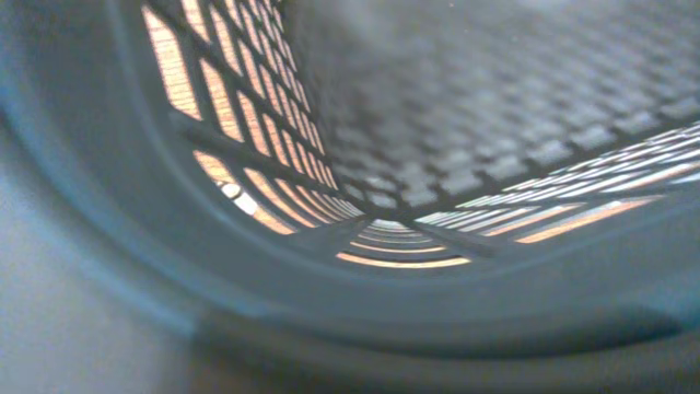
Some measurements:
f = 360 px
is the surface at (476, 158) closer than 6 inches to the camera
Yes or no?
No.
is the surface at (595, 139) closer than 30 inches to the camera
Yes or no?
Yes.
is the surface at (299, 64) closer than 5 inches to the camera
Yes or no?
No.
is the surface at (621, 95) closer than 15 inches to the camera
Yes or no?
Yes.
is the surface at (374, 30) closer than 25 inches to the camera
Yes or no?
Yes.
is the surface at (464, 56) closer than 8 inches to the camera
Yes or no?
No.
